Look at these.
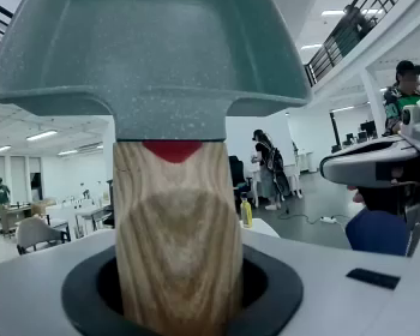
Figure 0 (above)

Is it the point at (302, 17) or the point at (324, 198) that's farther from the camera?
Probably the point at (302, 17).
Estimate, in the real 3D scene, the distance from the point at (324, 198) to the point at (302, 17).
I get 5.95 meters.
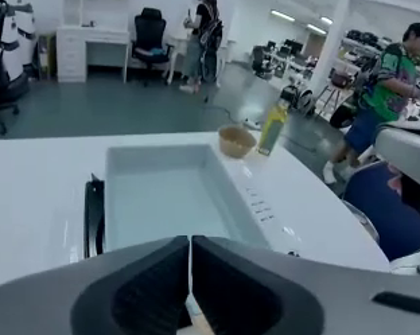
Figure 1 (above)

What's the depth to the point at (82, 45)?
Looks like 2.09 meters.
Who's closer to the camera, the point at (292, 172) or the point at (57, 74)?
That's the point at (292, 172).
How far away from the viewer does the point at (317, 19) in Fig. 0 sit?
5.12 meters.
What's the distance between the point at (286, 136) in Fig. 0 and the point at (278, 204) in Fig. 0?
Looks like 1.67 meters.
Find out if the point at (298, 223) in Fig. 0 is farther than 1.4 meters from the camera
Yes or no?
yes
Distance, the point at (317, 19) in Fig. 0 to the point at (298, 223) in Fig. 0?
Around 7.23 meters, point to point.
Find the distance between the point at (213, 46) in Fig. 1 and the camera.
Close to 2.58 meters.
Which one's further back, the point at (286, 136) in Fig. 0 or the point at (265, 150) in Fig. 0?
The point at (286, 136) in Fig. 0 is further away.
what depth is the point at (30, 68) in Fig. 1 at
Its depth is about 1.94 meters.
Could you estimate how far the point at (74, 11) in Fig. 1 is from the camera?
1.99 meters, roughly.
